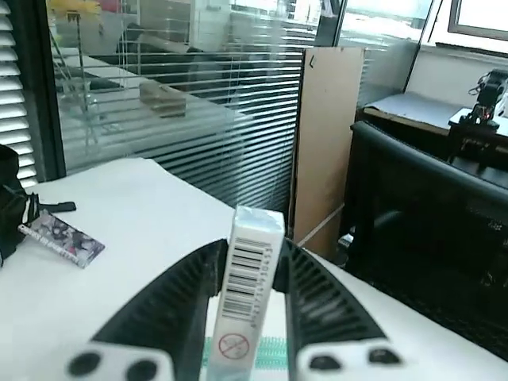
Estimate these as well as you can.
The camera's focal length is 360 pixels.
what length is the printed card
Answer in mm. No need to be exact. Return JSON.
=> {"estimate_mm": 96}
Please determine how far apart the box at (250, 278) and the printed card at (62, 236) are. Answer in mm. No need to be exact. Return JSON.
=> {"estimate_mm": 453}
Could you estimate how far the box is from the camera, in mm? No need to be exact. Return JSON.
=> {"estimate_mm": 133}
